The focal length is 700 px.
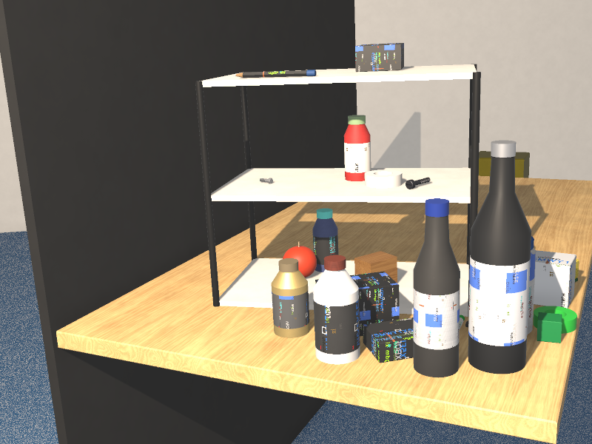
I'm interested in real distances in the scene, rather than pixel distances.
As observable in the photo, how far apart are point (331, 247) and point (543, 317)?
0.42m

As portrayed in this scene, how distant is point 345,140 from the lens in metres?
1.20

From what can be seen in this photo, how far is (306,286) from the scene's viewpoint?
105.5cm

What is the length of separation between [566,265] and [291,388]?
0.48 m

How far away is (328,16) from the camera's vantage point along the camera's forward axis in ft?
6.62

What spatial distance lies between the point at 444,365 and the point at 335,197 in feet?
1.06

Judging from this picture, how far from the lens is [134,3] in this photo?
124.0 centimetres

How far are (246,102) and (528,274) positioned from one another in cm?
65.8

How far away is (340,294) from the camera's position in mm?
942

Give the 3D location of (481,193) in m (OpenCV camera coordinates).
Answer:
(0.510, -0.078, 1.920)

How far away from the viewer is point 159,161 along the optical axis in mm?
1339

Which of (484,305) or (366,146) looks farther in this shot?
(366,146)

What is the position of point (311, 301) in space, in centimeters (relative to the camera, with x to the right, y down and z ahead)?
(2.5, 13.4, 117.4)

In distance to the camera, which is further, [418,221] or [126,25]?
[418,221]

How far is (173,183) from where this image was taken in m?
1.39

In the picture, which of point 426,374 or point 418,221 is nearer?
point 426,374

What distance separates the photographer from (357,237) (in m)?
1.56
